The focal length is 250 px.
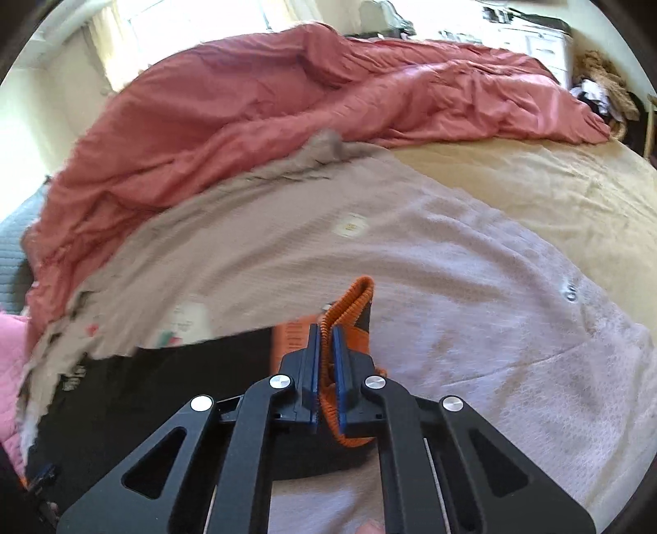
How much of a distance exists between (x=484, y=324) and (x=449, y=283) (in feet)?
0.148

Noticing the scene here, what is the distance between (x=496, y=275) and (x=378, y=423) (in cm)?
16.2

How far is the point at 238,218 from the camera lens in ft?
1.200

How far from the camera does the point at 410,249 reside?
21.4cm

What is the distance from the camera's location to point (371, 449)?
123mm

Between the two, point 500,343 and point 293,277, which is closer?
point 500,343

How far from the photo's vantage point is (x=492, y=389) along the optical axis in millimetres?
122

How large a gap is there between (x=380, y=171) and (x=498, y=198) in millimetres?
168

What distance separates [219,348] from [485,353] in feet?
0.707

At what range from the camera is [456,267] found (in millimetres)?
185

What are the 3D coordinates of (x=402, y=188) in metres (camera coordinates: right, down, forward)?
(0.092, -0.099, 0.284)

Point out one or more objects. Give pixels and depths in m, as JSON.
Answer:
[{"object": "rumpled salmon-pink duvet", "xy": [230, 119], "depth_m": 0.441}, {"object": "tan sheet", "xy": [534, 180], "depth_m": 0.229}]

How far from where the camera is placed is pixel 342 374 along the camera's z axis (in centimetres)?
8.3

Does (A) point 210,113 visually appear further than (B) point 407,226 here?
Yes

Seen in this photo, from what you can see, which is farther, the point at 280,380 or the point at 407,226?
the point at 407,226

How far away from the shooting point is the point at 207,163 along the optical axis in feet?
1.329

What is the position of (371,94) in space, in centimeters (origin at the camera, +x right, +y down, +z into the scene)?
(8.6, -33.4, 38.8)

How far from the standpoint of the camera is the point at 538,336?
125 millimetres
